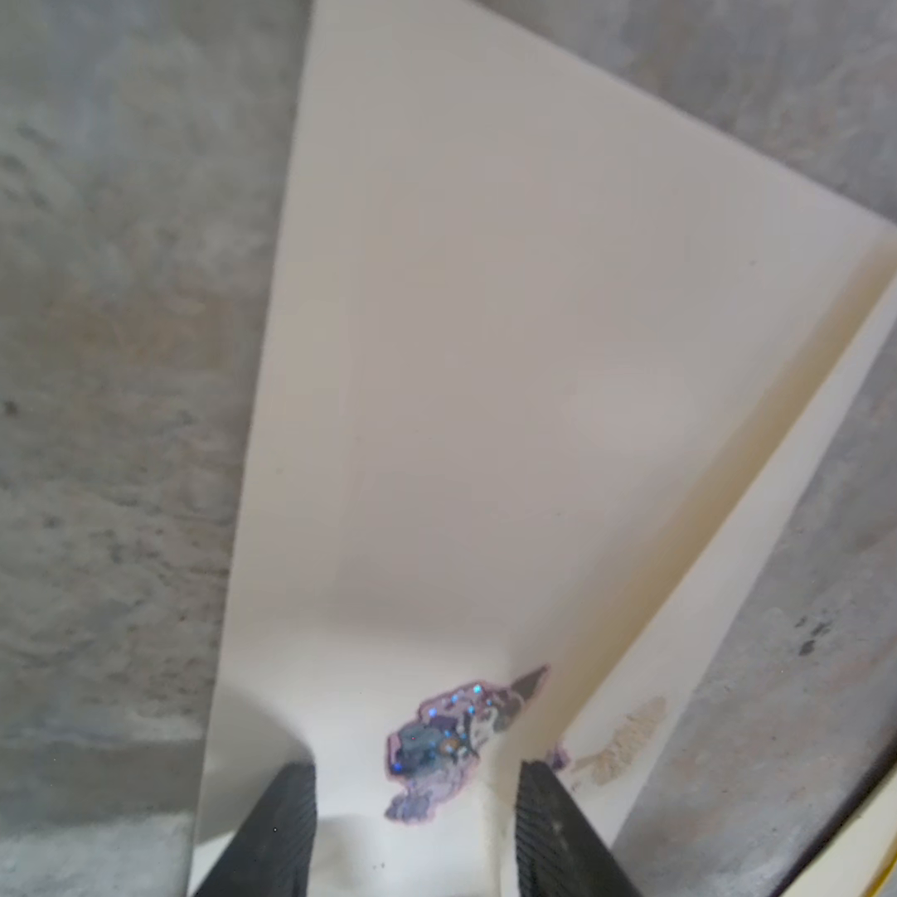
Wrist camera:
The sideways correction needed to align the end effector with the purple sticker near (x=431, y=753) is 0.4 centimetres right.
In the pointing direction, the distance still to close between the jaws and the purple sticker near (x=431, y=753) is 1.2 centimetres.
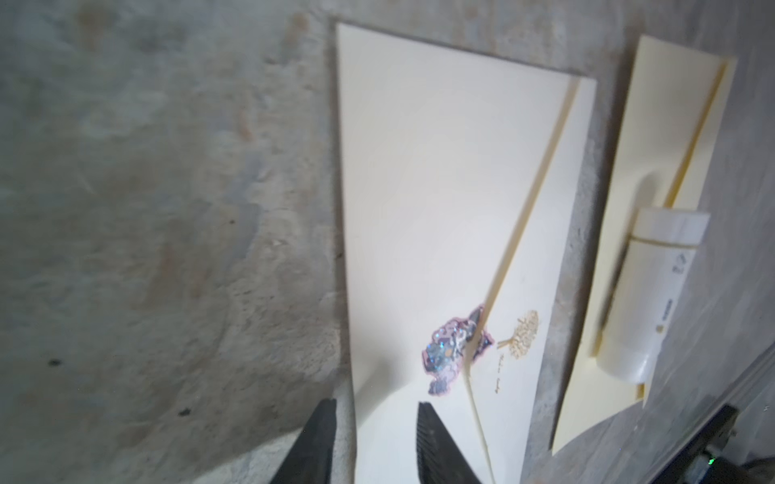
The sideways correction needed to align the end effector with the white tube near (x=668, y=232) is 14.7 centimetres right.
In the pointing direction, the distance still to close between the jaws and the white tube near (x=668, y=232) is 6.1 centimetres.
